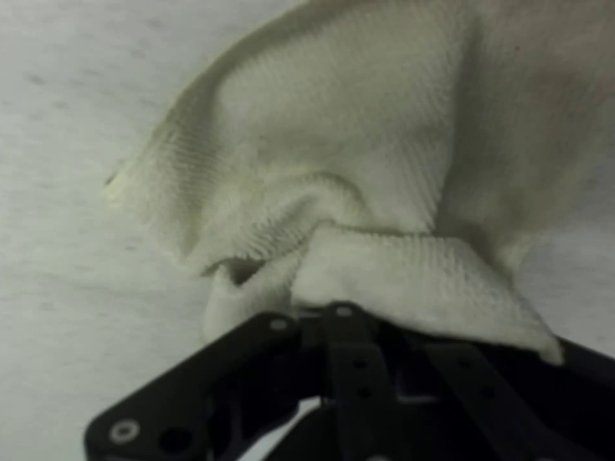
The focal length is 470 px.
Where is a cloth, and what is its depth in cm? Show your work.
Pixel: (362, 165)
Endpoints: (145, 149), (583, 179)
Span in the image = √((583 − 145)² + (179 − 149)²) = 439 px
True span ≈ 14.3 cm
Depth = focal length × true span / span in the image = 470 × 14.3 / 439 = 15.3 cm
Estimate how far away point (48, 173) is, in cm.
16.1
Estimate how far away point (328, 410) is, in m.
0.093
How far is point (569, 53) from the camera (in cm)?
13.2
